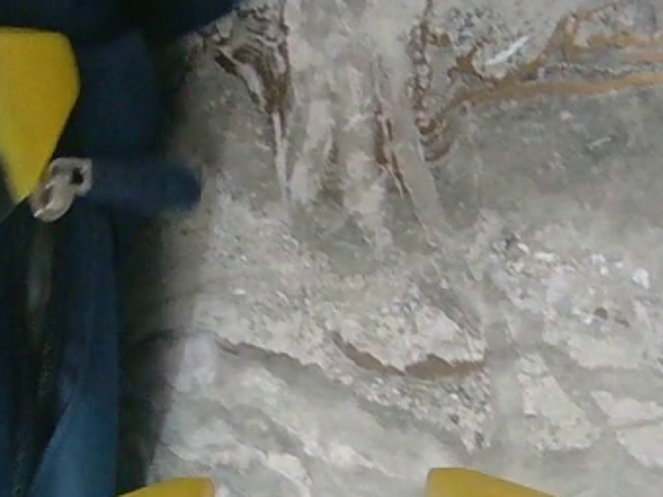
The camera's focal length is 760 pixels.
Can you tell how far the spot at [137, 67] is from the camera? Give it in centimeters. 19 centimeters
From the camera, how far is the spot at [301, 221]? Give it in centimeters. 19 centimeters
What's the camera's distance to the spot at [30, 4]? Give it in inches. 7 inches
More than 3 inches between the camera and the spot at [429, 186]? Yes
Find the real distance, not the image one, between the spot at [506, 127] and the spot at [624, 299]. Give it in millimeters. 40 millimeters
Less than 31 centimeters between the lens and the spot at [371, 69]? Yes
